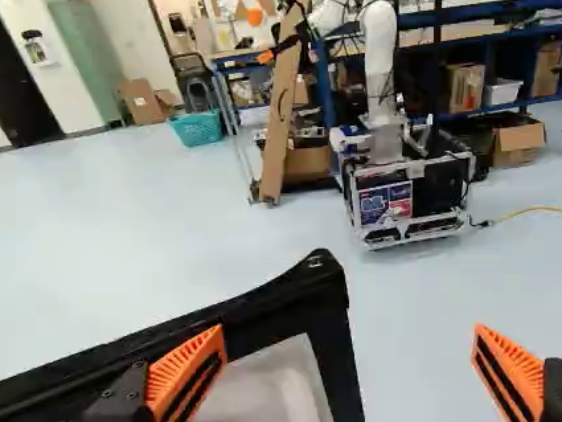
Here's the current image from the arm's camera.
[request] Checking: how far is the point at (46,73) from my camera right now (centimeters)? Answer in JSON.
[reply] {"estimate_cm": 599.8}
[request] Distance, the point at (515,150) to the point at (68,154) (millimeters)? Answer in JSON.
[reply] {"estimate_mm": 5631}
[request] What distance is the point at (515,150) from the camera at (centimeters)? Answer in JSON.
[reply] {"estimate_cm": 202.4}
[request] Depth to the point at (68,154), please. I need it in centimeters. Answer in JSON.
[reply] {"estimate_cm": 531.1}
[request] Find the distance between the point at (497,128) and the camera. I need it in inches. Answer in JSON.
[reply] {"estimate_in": 79.9}
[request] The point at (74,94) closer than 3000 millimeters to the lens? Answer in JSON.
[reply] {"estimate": false}
